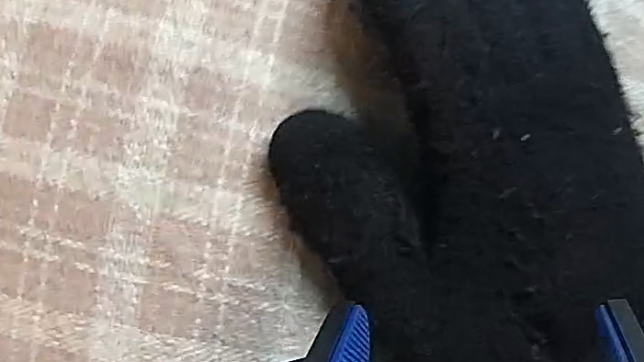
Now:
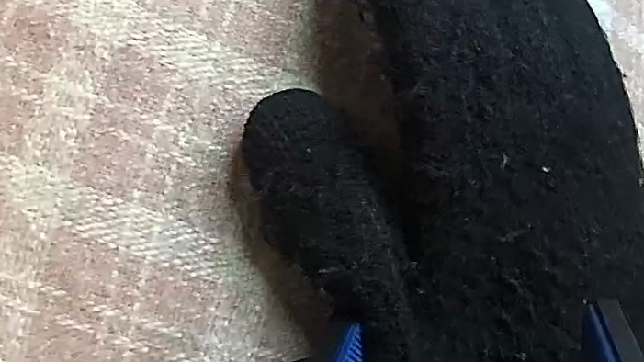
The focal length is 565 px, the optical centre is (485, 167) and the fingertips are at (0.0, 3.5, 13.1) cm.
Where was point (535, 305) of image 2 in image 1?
[534, 245]
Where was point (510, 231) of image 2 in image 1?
[505, 189]
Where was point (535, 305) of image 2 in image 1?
[534, 245]
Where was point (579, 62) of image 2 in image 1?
[549, 42]
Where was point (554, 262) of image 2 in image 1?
[540, 209]
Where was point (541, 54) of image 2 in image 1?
[514, 43]
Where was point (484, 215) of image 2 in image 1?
[485, 179]
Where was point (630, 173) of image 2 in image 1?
[609, 127]
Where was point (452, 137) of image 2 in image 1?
[452, 120]
